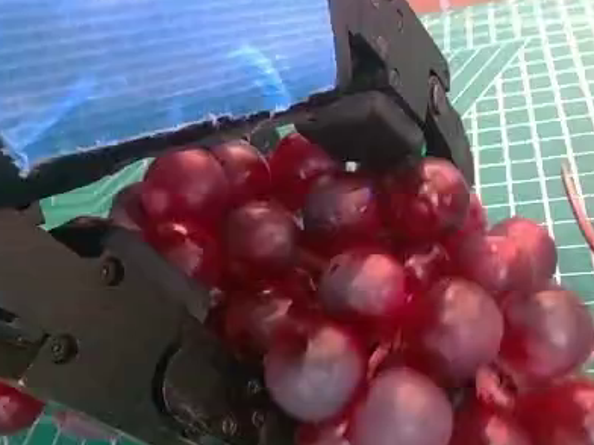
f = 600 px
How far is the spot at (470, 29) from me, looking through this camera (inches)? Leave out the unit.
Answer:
10.7
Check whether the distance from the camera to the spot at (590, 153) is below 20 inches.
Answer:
yes
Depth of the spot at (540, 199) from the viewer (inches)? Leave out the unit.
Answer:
7.3
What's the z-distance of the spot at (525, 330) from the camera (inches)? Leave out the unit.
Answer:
4.4
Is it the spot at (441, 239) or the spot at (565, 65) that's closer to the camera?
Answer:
spot at (441, 239)
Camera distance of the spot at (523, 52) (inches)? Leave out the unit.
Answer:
9.7
